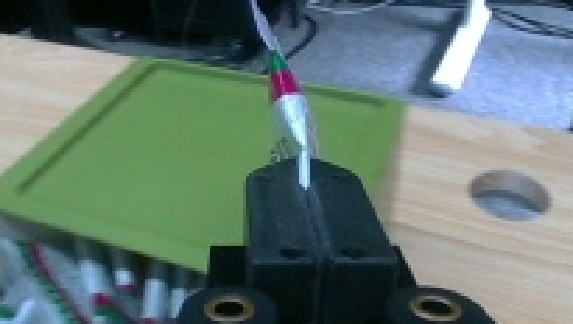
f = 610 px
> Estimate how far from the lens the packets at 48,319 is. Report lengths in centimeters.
Roughly 23.6 cm.
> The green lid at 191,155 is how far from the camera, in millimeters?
Roughly 249 mm.
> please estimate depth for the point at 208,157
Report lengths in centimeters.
Roughly 24.7 cm.
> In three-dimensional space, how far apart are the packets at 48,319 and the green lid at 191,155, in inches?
Roughly 3.5 in.
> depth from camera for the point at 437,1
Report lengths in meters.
Roughly 1.993 m.
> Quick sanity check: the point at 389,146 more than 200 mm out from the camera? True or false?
True.
